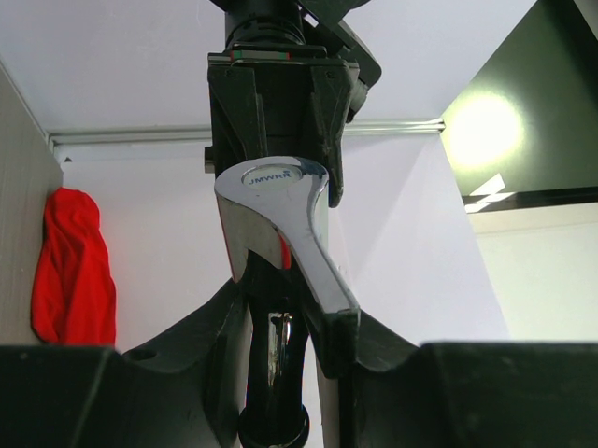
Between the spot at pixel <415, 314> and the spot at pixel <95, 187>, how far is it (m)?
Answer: 0.744 meters
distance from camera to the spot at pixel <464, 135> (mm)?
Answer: 1494 millimeters
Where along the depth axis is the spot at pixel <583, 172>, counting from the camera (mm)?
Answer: 1545 millimeters
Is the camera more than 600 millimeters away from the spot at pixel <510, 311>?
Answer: yes
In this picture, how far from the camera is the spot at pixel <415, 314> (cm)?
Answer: 88.9 centimeters
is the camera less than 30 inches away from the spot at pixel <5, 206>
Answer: yes
